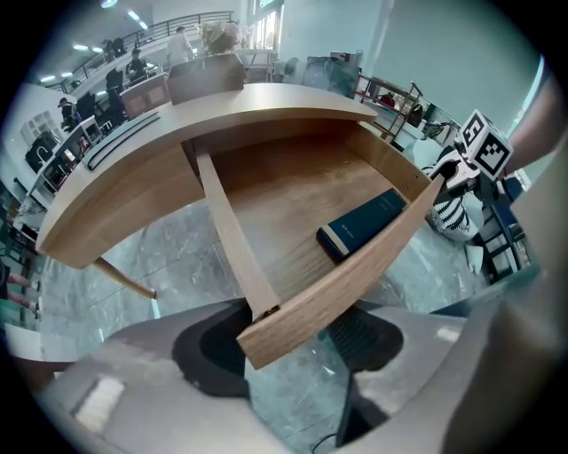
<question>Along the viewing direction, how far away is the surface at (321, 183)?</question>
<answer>roughly 7.9 inches</answer>
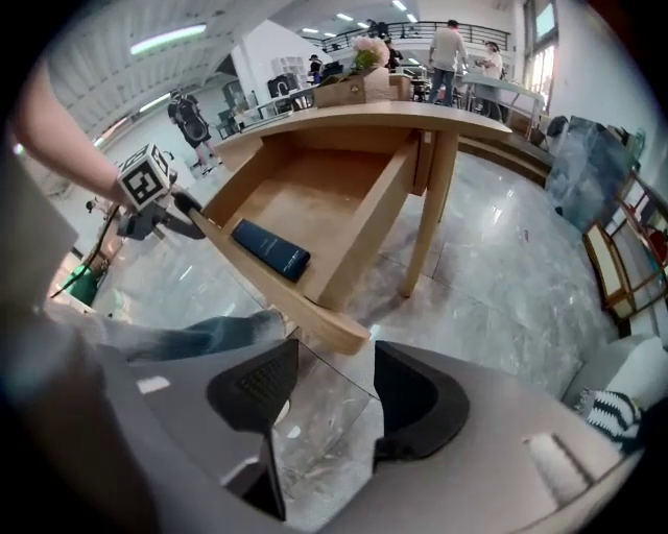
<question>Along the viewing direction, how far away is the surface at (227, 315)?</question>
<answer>roughly 20.0 inches</answer>
